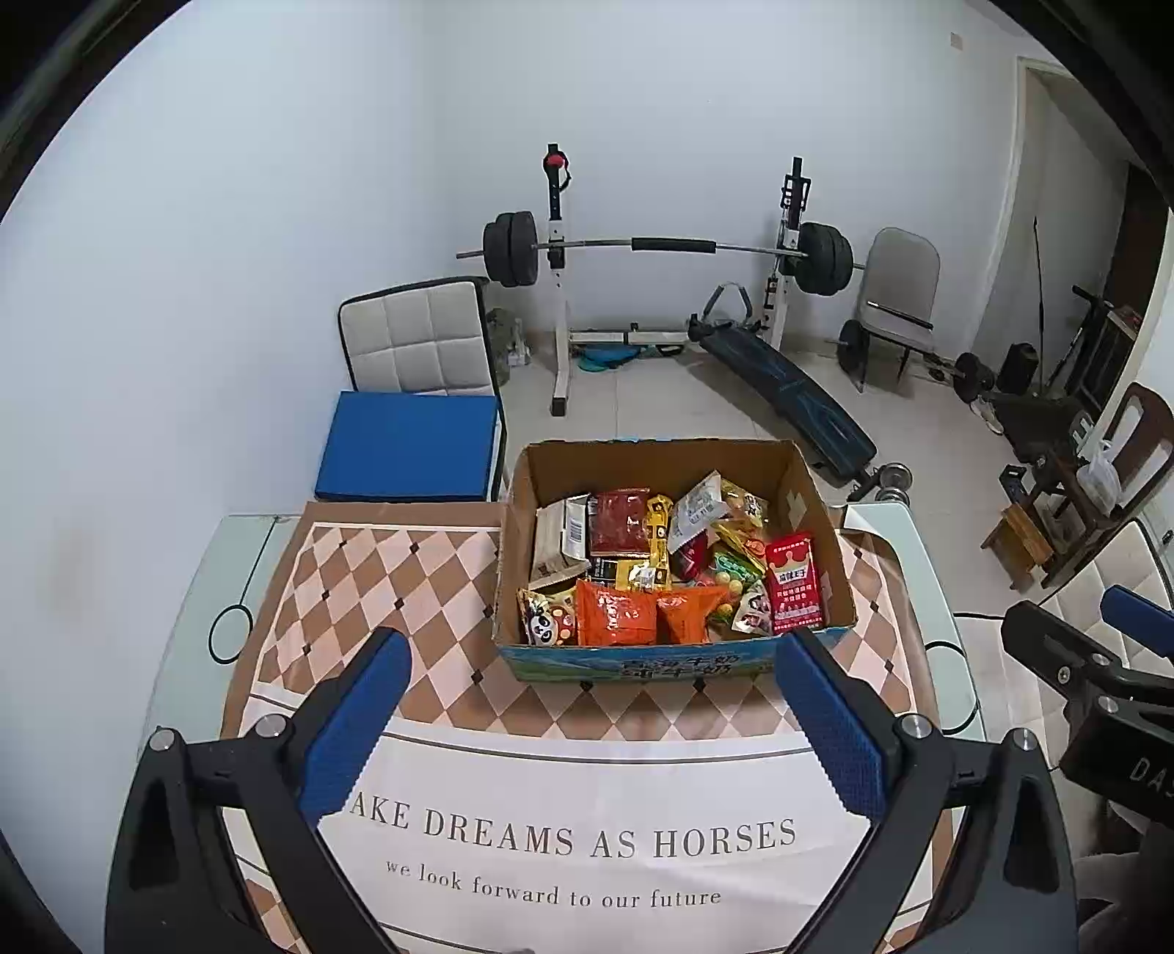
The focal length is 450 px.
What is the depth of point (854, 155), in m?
1.326
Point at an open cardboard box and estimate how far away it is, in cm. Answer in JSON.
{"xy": [804, 489], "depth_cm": 48.7}
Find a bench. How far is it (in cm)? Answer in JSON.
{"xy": [789, 401], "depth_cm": 165.3}
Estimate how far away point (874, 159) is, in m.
1.313
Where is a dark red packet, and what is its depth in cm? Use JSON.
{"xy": [621, 522], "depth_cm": 51.4}
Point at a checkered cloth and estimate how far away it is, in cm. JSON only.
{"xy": [382, 588], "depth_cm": 53.1}
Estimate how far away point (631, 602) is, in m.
0.447
